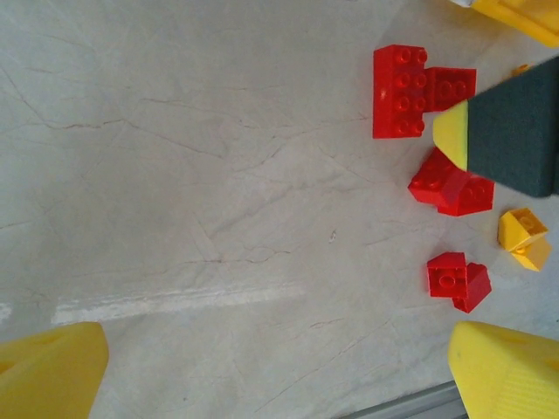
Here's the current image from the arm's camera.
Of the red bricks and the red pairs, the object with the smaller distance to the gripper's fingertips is the red bricks.
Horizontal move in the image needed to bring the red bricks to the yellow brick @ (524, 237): right.
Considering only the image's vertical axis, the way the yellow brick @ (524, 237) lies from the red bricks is down.
